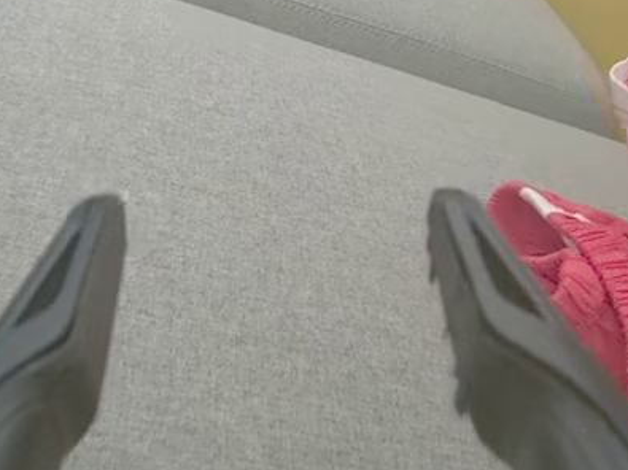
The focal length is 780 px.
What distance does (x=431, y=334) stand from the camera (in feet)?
0.940

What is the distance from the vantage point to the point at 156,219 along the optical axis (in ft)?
0.902

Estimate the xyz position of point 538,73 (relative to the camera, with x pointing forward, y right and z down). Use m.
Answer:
(0.719, 0.207, -0.150)

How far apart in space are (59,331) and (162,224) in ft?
0.640

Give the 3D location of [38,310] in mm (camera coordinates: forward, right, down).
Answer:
(85, -30, 8)

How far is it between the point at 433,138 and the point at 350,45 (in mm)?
271

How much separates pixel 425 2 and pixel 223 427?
55.0cm

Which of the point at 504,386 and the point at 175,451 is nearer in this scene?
the point at 504,386

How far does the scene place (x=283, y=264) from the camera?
0.283 meters

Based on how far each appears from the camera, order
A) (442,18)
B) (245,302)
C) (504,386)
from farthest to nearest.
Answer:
(442,18) > (245,302) > (504,386)

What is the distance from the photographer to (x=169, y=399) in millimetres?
225

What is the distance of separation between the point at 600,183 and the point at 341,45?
27.9 centimetres

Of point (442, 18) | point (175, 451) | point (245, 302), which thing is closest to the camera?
point (175, 451)

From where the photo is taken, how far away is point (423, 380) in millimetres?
269

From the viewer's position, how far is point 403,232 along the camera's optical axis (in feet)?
1.073

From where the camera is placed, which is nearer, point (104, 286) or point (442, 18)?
point (104, 286)

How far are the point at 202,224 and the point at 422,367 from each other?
91 millimetres

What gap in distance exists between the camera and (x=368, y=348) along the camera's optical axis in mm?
270

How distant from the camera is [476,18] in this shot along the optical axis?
71.4cm

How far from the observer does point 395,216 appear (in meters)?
0.334

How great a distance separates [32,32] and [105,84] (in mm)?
49

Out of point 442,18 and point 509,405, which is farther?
point 442,18

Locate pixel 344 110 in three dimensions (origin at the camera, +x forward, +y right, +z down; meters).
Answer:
(0.400, 0.015, -0.065)
